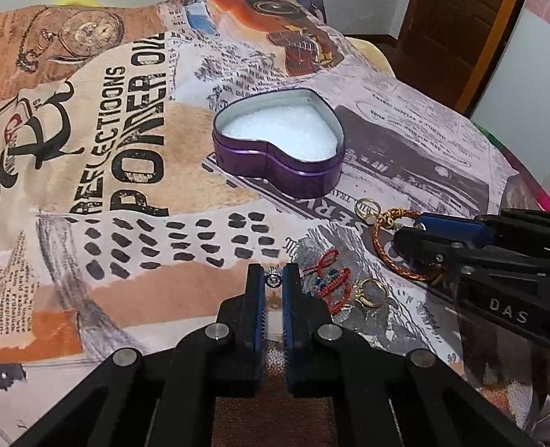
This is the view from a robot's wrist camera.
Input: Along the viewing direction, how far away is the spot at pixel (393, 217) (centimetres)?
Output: roughly 19.9 centimetres
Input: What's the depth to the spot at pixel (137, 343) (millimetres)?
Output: roughly 110 millimetres
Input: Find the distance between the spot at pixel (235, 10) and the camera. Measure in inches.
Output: roughly 20.3 inches
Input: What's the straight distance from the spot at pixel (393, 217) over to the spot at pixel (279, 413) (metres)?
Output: roughly 0.148 metres
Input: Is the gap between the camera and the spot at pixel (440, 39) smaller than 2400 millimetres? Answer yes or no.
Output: yes
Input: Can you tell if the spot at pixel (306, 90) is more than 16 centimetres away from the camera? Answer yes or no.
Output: yes
